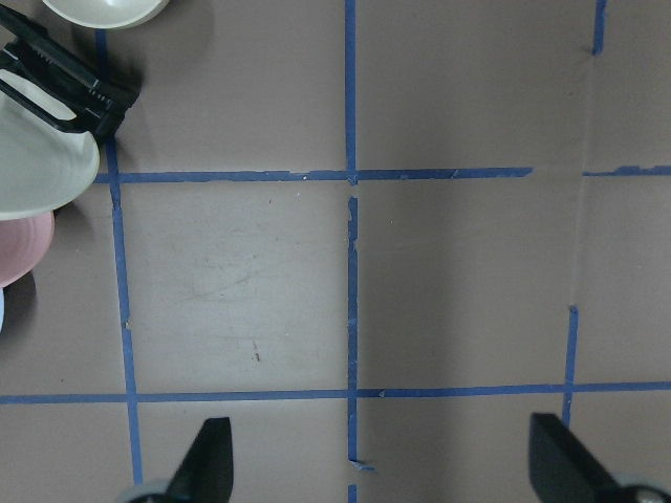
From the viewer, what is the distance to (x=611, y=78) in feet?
1.580

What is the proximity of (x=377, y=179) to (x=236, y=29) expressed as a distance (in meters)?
0.196

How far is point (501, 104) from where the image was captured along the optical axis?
1.588 ft

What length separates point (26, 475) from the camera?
560 mm

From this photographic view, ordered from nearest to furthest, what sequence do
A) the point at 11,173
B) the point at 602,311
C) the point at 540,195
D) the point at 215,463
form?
the point at 215,463, the point at 11,173, the point at 540,195, the point at 602,311

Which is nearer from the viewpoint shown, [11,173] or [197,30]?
[11,173]

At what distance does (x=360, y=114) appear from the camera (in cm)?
48.2

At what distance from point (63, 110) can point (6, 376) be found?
299 mm

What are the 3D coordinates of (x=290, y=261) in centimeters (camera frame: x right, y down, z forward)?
(-5.6, 1.2, 51.4)

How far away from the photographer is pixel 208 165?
1.607 feet

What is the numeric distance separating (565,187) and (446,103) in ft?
0.500

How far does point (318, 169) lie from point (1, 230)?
0.293 m

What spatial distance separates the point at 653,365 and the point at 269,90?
20.32 inches

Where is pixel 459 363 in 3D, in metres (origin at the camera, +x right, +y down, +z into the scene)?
(0.128, 0.125, 0.544)

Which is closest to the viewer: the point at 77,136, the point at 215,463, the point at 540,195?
the point at 215,463

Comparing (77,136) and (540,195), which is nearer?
(77,136)

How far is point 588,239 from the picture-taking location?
519 mm

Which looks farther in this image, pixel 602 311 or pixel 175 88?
pixel 602 311

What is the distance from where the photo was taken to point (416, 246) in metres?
0.514

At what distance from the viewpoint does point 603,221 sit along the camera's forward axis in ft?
1.689

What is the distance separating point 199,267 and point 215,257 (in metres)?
0.020

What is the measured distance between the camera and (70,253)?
50.6 centimetres

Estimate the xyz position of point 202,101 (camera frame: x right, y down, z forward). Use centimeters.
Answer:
(-13.7, -14.5, 47.6)
